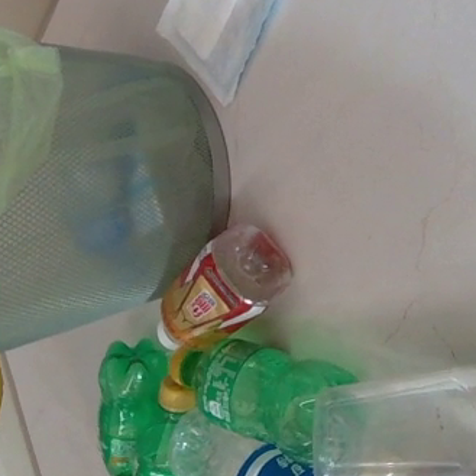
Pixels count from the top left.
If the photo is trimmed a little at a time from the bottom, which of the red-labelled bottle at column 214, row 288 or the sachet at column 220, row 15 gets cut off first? the red-labelled bottle
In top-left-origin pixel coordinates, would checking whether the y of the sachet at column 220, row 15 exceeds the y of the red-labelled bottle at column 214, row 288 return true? no
